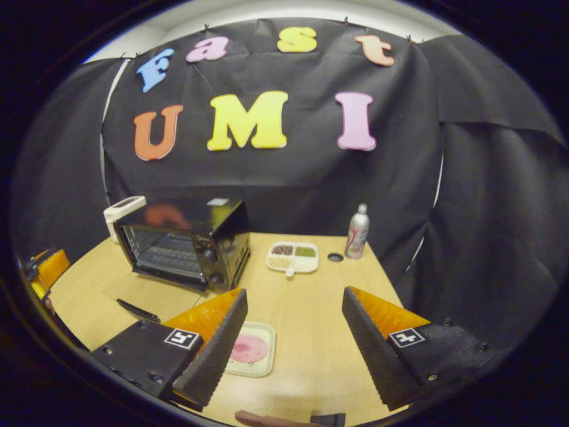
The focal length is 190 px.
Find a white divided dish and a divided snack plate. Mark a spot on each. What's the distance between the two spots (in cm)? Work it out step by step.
White divided dish: pixel (255, 330), depth ≈ 34.3 cm
Divided snack plate: pixel (291, 257), depth ≈ 61.2 cm
Offset in the image plane ≈ 15.4 cm
Depth offset = 61.2 - 34.3 = 26.9 cm
Straight-line distance = √(offset in the image plane² + depth offset²) = √(15.4² + 26.9²) = 31.0 cm
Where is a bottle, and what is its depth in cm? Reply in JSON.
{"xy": [360, 220], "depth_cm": 58.0}
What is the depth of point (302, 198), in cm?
84.5
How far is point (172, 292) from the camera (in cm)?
42.1
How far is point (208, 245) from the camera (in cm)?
36.9
